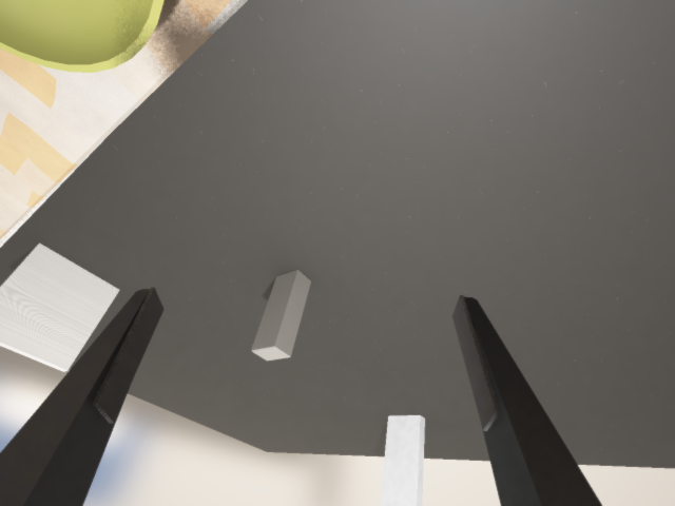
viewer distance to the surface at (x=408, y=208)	1.37 m.
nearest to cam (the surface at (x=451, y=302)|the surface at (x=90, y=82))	The surface at (x=90, y=82).
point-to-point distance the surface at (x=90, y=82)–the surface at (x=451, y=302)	1.75 m.
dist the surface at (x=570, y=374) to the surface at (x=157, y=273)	2.36 m.
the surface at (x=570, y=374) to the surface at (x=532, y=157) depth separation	0.99 m.
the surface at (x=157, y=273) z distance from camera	2.06 m.
